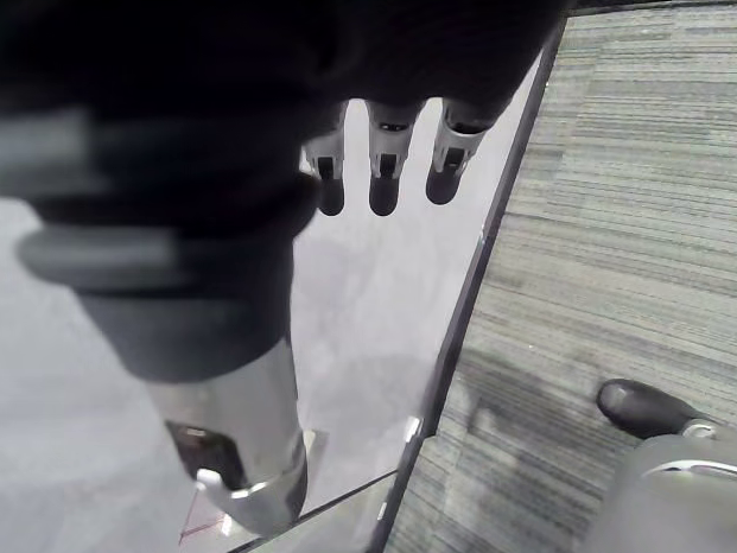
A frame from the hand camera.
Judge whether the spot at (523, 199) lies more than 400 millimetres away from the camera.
Yes
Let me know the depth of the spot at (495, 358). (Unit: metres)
Estimated at 0.611 metres.
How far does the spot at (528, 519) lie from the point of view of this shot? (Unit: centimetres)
Its depth is about 53.5 centimetres.
